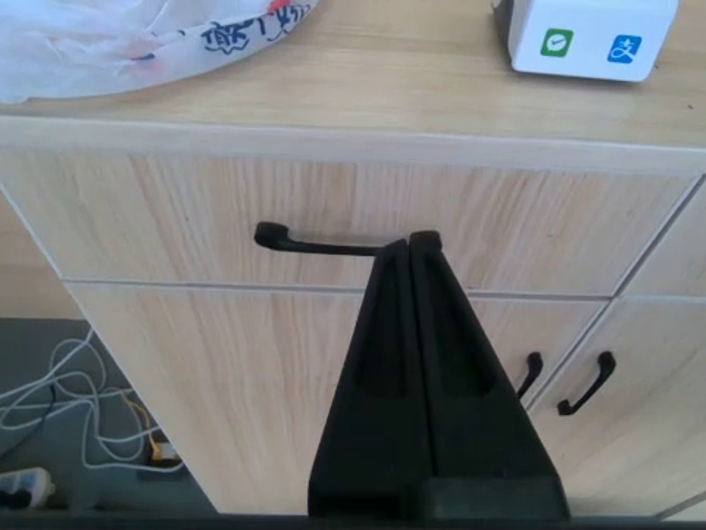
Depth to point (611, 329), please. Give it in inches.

14.6

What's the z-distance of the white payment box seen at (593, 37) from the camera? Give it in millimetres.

260

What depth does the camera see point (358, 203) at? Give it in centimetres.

27.8

